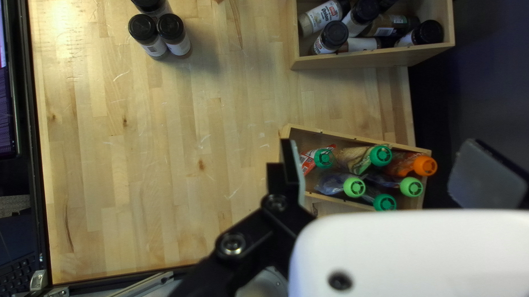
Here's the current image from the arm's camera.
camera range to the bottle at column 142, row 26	47.8 centimeters.
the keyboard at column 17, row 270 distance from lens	55.8 centimeters.
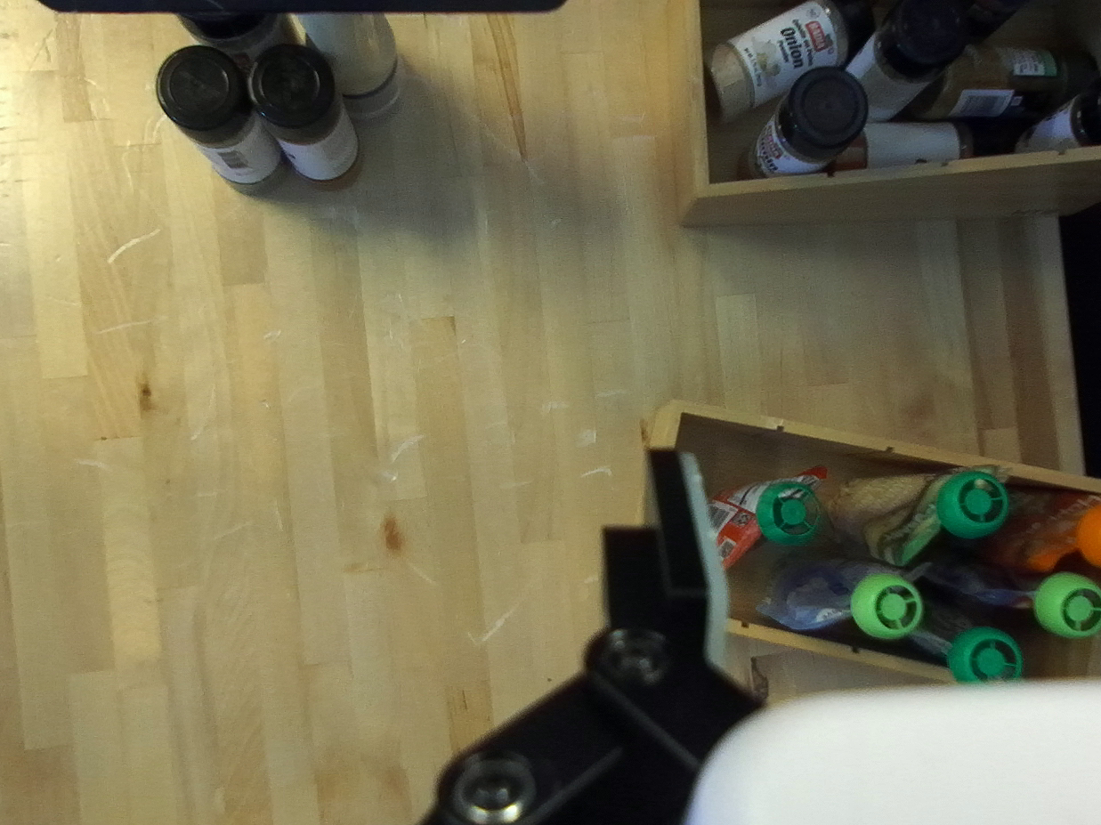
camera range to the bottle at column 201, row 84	48.0 centimeters.
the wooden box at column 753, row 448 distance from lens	60.6 centimeters.
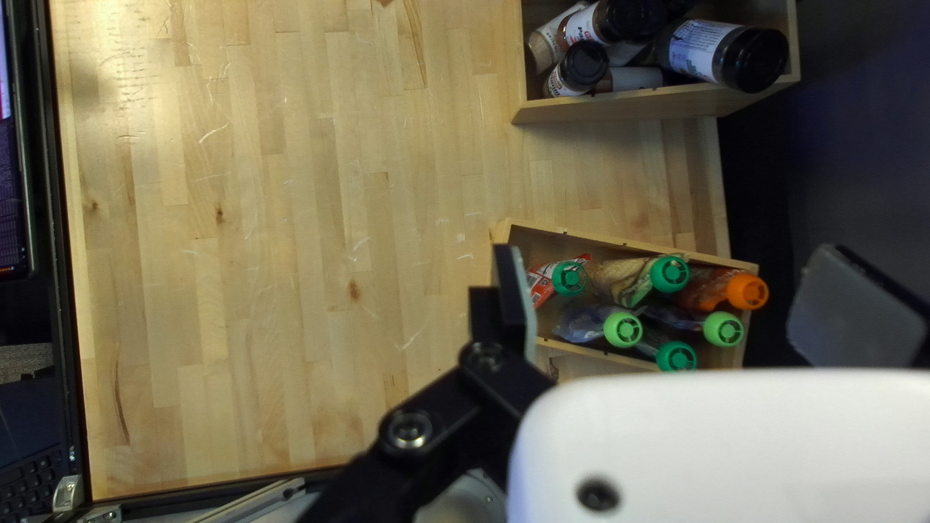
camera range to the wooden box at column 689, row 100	55.7 centimeters.
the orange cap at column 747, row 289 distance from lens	45.0 centimeters.
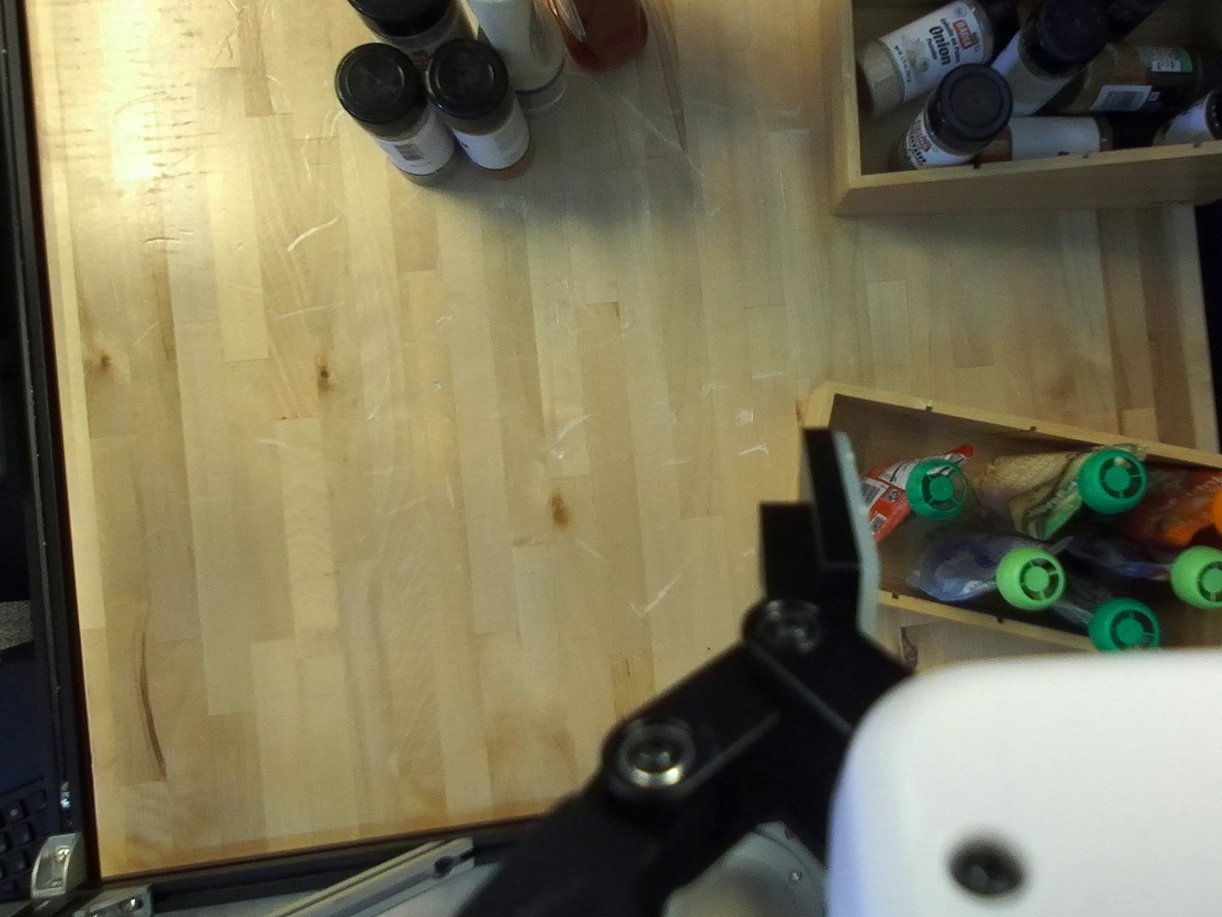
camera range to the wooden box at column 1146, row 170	53.8 centimeters.
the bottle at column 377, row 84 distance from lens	47.8 centimeters.
